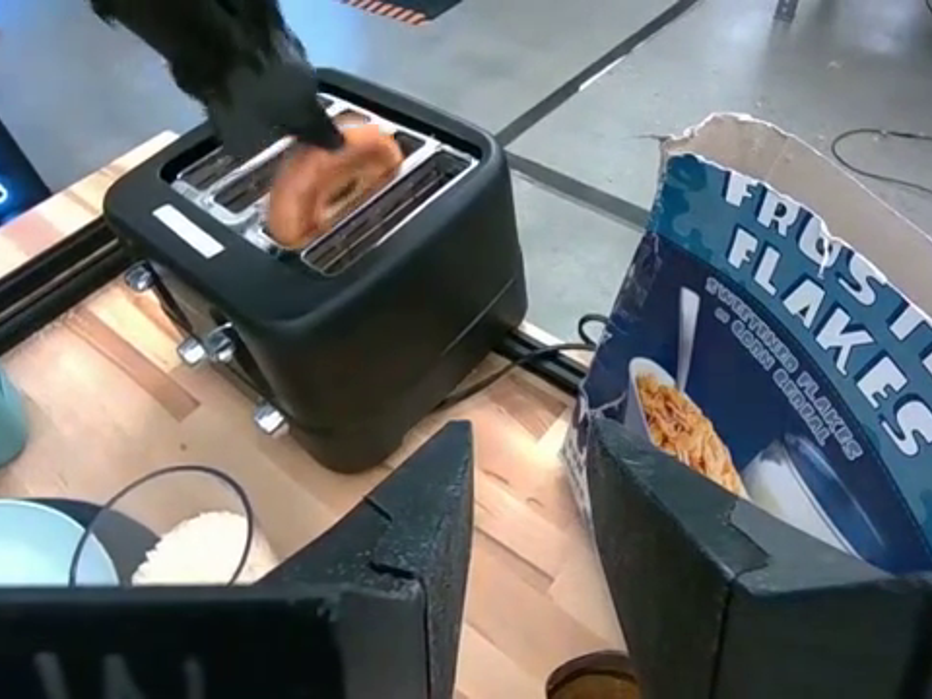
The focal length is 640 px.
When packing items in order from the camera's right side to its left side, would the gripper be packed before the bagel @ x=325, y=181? yes
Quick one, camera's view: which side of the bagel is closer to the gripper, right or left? right
